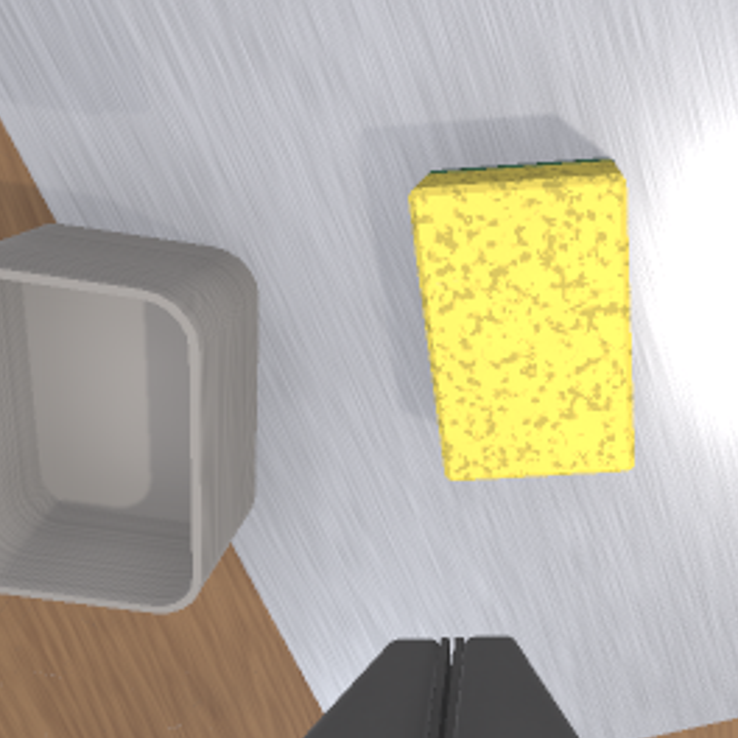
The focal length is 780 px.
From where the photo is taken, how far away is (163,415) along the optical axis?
11.07 inches

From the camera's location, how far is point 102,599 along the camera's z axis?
0.848 feet

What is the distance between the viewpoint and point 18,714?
354 millimetres

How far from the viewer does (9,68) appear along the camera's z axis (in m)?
0.250

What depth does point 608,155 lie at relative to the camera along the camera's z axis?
22.0 centimetres

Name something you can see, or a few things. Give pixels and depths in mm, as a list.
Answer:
- tray (88, 412): 287 mm
- sponge (526, 317): 209 mm

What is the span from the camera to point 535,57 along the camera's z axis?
0.215m

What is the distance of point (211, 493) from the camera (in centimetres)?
24.5

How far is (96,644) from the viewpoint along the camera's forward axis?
1.087 feet
